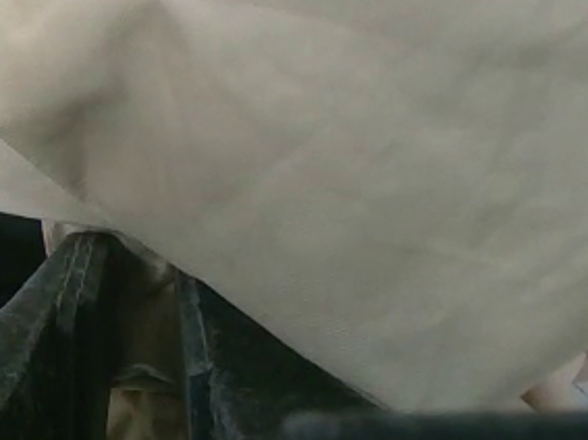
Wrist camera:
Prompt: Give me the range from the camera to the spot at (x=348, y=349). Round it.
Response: The spot at (x=348, y=349) sits about 9 cm away.

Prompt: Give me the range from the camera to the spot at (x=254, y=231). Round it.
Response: The spot at (x=254, y=231) sits about 9 cm away.

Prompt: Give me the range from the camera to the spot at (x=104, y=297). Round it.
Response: The spot at (x=104, y=297) sits about 12 cm away.

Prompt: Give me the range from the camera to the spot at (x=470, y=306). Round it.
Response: The spot at (x=470, y=306) sits about 8 cm away.

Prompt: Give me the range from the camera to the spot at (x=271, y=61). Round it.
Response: The spot at (x=271, y=61) sits about 8 cm away.

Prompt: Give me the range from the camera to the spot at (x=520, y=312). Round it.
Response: The spot at (x=520, y=312) sits about 8 cm away.

